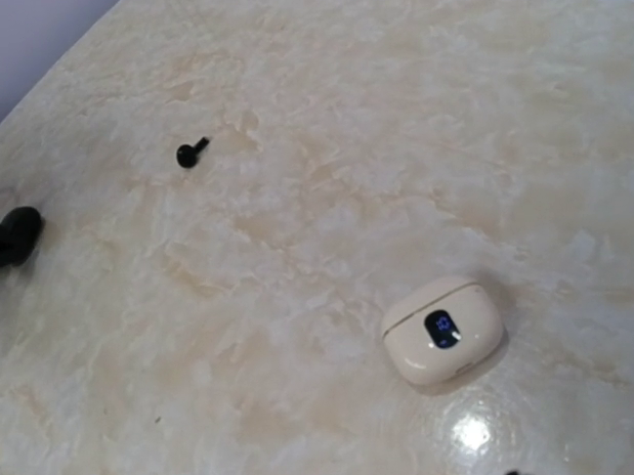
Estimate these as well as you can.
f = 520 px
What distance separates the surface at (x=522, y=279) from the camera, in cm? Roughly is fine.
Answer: Around 25 cm.
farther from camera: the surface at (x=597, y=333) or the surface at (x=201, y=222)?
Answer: The surface at (x=201, y=222).
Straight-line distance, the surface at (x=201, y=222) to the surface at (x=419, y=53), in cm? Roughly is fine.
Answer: Around 20 cm.
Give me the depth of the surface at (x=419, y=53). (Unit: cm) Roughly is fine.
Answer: Around 37 cm.
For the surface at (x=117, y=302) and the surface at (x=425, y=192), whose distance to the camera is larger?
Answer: The surface at (x=117, y=302).
